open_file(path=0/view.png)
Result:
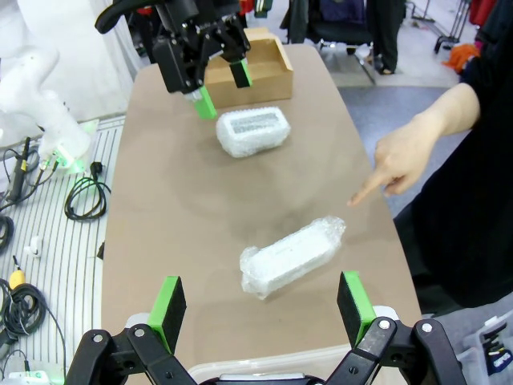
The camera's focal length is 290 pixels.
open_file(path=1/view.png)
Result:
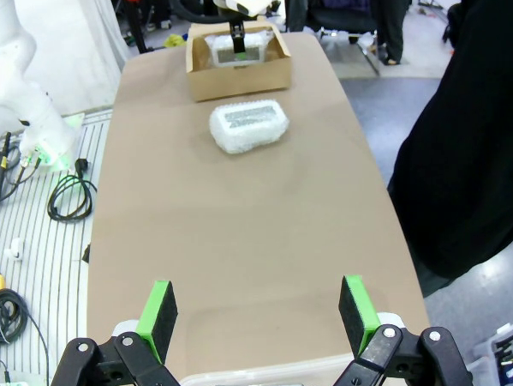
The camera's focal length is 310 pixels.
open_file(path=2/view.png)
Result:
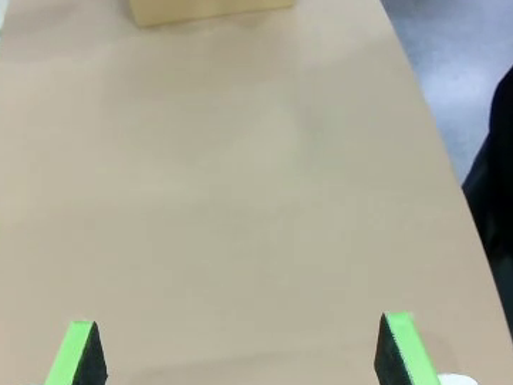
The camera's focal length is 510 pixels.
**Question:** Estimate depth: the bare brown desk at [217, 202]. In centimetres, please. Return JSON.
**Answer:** {"answer_cm": 58.1}

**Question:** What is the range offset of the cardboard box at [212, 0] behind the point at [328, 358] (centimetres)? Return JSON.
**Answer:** {"answer_cm": 21.5}

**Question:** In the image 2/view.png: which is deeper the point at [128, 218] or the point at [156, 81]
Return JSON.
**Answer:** {"answer": "point at [156, 81]"}

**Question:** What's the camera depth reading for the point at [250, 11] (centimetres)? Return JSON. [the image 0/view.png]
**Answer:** {"answer_cm": 153.0}

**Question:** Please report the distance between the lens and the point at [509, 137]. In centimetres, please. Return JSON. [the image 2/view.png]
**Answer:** {"answer_cm": 67.3}

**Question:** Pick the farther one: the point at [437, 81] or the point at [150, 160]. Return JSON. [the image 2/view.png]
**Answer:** {"answer": "point at [437, 81]"}

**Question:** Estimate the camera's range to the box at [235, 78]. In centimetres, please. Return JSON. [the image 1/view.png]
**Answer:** {"answer_cm": 69.3}

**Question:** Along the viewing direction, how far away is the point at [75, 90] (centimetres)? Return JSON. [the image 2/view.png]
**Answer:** {"answer_cm": 66.9}

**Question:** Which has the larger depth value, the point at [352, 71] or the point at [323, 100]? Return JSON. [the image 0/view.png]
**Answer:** {"answer": "point at [352, 71]"}

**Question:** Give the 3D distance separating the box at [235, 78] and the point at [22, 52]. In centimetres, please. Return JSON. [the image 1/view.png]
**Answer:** {"answer_cm": 55.9}

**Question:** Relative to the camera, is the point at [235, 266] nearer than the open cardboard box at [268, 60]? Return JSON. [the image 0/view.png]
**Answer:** {"answer": true}

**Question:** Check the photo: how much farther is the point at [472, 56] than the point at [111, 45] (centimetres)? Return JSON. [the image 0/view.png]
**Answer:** {"answer_cm": 54.2}

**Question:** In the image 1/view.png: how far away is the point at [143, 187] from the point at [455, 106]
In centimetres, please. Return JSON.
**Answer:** {"answer_cm": 63.4}

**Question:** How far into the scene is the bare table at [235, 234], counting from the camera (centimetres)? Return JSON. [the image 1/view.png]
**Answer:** {"answer_cm": 55.5}

